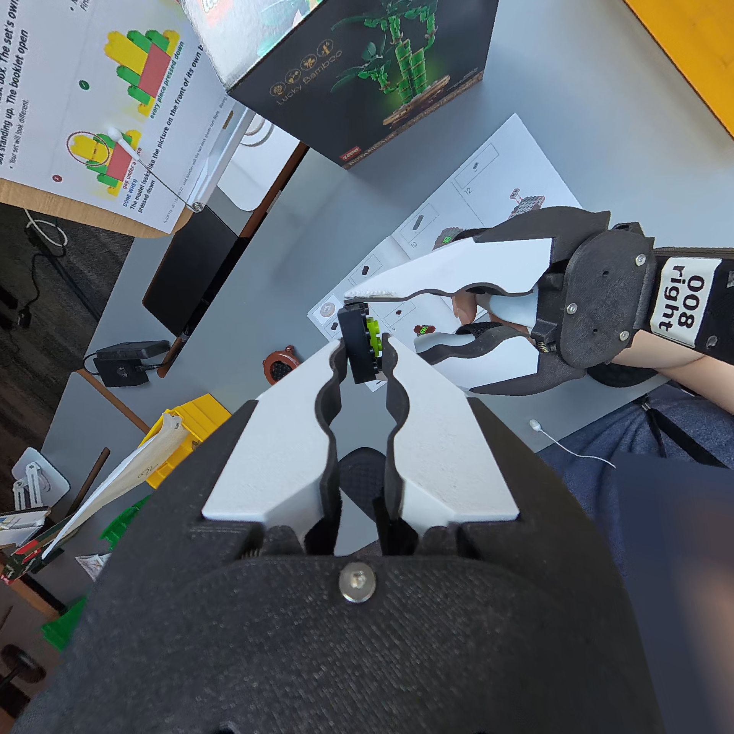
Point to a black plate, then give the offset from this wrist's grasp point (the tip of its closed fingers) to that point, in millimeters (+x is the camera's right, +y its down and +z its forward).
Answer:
[357, 349], offset (-3, 7, -25)

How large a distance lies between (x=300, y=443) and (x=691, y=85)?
530mm

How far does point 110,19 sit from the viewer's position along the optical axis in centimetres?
22.7

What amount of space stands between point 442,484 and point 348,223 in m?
0.458

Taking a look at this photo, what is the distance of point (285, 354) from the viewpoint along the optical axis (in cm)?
53.8

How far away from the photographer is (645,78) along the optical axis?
0.328 m

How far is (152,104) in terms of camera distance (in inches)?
10.92

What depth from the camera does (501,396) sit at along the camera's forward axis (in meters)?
0.491

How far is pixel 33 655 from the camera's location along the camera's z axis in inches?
57.76

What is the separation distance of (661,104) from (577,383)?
33.0 centimetres

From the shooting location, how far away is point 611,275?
157 mm

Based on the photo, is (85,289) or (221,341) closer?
(221,341)

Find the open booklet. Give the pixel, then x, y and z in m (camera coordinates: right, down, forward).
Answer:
(457, 222), at (0.123, -0.197, 0.420)

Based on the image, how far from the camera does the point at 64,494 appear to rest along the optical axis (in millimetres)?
954

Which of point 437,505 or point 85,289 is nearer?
point 437,505

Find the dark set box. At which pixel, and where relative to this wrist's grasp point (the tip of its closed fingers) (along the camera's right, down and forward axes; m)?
(357,71), offset (-0.007, -0.214, 0.085)

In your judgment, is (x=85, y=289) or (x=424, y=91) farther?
(x=85, y=289)

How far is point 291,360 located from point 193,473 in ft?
1.555

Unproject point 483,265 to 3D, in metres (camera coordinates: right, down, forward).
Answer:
(0.055, -0.048, 0.145)

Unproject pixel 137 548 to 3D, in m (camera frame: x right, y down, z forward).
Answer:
(-0.044, 0.034, 0.058)

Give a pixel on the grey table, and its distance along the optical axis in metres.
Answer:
(309, 222), 0.471 metres

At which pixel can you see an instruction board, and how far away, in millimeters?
[99,99], 256 millimeters
